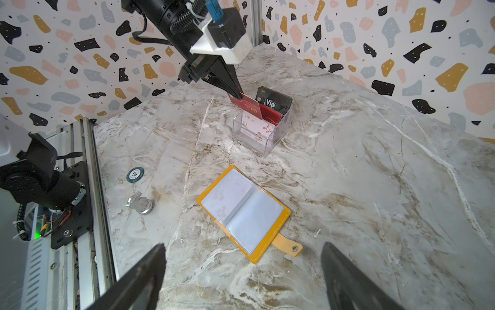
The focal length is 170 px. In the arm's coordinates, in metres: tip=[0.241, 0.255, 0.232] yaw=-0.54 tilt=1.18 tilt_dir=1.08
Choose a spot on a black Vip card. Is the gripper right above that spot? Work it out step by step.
Black Vip card: at (270, 98)
Where the gripper would land: (259, 290)
Error right in the image ≈ 0.053 m
Error up in the image ≈ 0.338 m
Image right, in the arm's axes = (cos(yaw), sin(yaw)) = (cos(-0.54), sin(-0.54)) = (0.858, -0.514)
Image up, in the arm's axes = (-sin(yaw), cos(yaw)) = (0.514, 0.858)
Move = error right × image right + error up × image up = 0.053 × (0.858, -0.514) + 0.338 × (0.514, 0.858) = (0.219, 0.263) m
Target = tip + move = (0.241, 0.255) + (0.219, 0.263) = (0.460, 0.518) m
Length of the move = √(0.219² + 0.263²) = 0.342 m
Lined up (within 0.02 m)? 0.342 ≥ 0.02, so no
